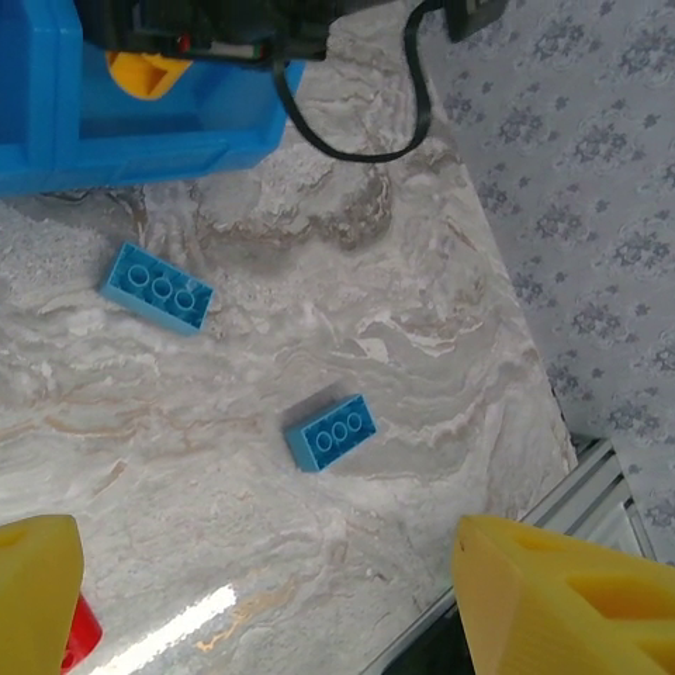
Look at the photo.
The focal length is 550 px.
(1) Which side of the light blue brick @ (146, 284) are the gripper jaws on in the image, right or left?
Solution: right
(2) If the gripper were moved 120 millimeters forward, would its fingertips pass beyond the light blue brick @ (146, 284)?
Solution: no
